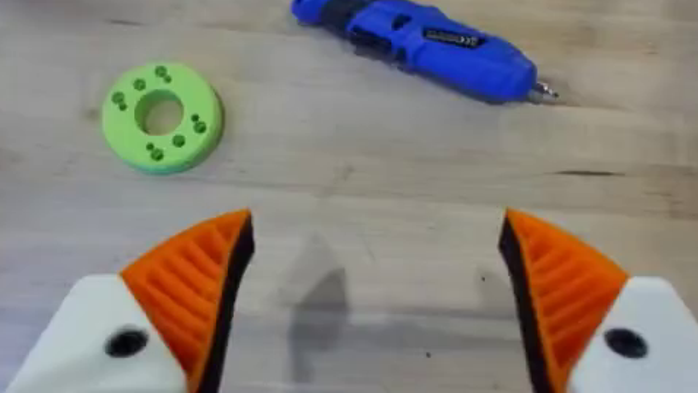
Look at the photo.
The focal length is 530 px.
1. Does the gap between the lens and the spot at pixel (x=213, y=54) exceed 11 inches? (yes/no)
yes
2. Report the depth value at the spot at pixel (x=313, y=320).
16.8 inches
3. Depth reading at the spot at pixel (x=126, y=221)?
16.9 inches
